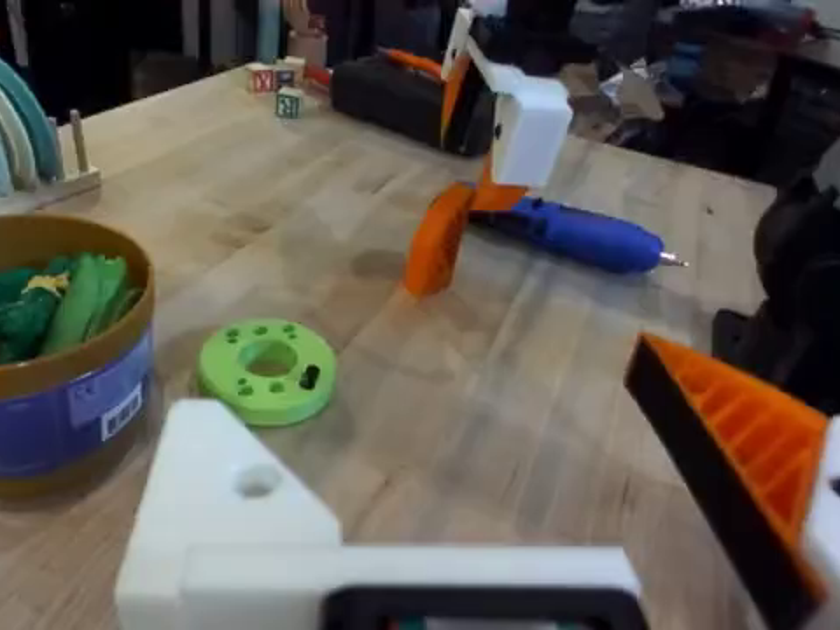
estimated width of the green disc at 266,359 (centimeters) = 8
